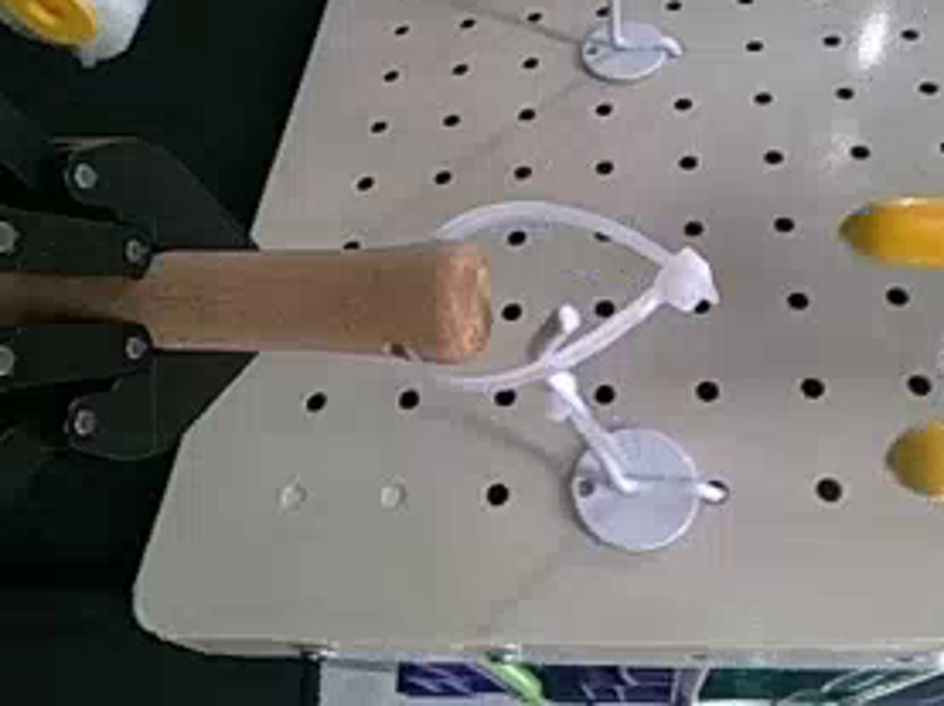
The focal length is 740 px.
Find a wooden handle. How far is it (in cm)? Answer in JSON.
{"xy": [390, 301], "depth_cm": 10.7}
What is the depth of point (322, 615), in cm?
18.7
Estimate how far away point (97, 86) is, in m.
0.350
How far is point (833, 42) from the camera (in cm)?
28.3
